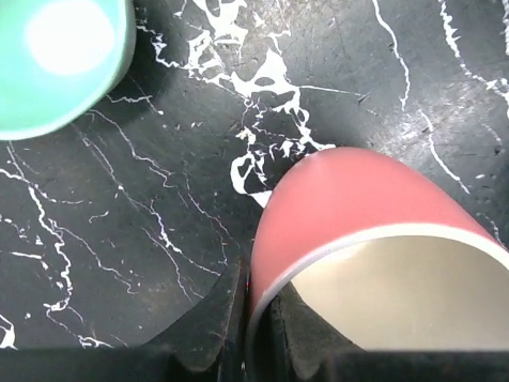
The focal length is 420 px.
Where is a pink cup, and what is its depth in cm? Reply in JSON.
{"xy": [365, 209], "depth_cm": 11.1}
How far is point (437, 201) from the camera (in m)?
0.118
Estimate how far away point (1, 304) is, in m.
0.257
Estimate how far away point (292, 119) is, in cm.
21.8
